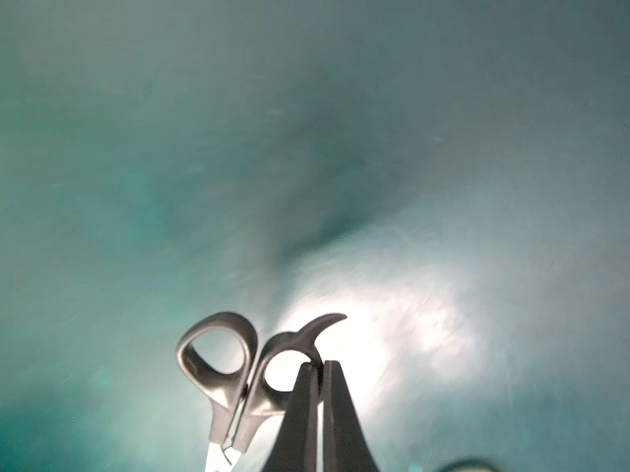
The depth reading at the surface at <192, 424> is 18 centimeters.
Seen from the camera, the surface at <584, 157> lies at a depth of 13 centimeters.
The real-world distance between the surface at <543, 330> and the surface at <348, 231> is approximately 12 centimeters.
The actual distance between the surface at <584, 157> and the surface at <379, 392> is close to 16 centimeters.
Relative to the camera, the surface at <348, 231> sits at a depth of 15 centimeters.
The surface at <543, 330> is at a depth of 15 centimeters.
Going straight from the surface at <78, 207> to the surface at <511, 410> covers 28 centimeters.
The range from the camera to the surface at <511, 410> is 16 centimeters.
